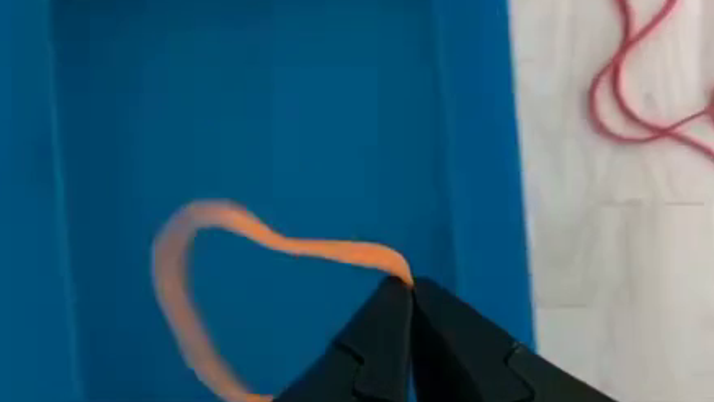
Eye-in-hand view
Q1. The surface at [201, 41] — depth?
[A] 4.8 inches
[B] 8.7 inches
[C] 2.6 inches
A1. B

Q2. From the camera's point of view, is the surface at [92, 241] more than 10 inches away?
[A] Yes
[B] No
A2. B

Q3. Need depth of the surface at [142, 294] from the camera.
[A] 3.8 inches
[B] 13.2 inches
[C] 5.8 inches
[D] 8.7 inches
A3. D

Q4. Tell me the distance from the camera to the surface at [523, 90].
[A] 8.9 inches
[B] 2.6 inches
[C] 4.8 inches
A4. A

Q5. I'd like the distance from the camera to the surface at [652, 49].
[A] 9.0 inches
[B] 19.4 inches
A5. A

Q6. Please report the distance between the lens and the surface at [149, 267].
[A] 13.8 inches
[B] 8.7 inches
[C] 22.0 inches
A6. B

